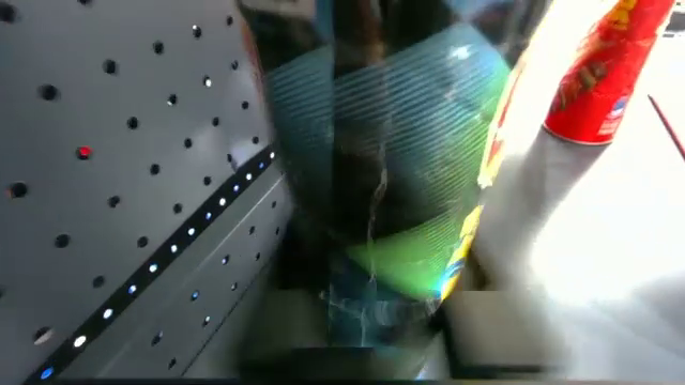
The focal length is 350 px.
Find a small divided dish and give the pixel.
not in view
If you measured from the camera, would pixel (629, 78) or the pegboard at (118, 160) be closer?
the pegboard at (118, 160)
